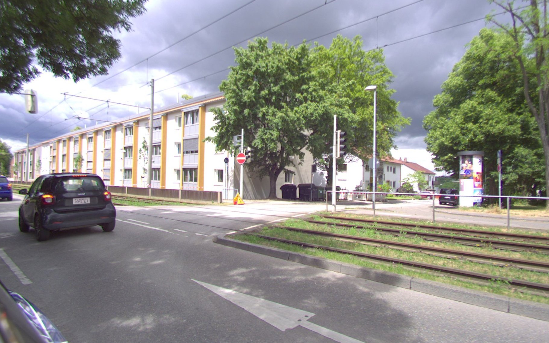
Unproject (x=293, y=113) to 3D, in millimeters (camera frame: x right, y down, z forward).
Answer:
(1252, -3686, 19569)

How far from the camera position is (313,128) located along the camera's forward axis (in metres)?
24.9

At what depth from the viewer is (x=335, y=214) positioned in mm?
12307

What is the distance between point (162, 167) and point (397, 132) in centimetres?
2611

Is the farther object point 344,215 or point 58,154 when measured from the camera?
point 58,154

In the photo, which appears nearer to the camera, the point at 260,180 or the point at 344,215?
the point at 344,215

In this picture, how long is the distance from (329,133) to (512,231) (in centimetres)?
1516

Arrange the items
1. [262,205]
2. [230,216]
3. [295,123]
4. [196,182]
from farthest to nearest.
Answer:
[196,182], [295,123], [262,205], [230,216]

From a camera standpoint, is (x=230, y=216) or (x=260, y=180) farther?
(x=260, y=180)

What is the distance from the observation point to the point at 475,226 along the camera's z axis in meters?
9.11

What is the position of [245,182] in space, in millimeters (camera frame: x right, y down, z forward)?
(-2482, 897, 25280)

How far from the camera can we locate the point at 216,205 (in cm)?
1547

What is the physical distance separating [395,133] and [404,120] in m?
2.49

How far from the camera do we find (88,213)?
23.0 feet

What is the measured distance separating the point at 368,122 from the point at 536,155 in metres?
13.7

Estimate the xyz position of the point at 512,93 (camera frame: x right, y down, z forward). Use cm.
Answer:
(1738, -552, 2184)

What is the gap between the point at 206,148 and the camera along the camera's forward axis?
26872 mm

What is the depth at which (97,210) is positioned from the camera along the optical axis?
284 inches

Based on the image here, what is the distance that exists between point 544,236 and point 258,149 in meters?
16.1

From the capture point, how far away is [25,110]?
16.1 metres

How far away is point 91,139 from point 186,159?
25975 mm

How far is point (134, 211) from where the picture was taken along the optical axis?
41.1ft

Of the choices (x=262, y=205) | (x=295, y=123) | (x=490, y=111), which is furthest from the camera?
(x=490, y=111)
